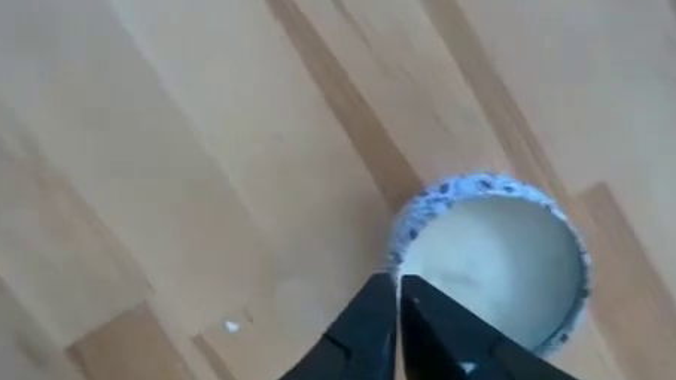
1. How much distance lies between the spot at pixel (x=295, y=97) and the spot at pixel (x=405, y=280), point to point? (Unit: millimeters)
Best guess: 87 mm.
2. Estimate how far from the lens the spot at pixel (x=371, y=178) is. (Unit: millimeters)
That's 169 mm.
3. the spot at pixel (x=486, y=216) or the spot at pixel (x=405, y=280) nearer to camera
I'd say the spot at pixel (x=405, y=280).
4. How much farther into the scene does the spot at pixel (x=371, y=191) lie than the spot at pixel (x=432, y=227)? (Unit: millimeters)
I'd say 31 mm.
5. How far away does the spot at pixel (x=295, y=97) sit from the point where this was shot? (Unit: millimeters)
I'd say 165 mm.
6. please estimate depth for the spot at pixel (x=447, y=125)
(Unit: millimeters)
I'd say 165 mm.
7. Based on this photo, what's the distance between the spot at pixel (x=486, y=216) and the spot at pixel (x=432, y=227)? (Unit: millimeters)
Best guess: 17 mm.
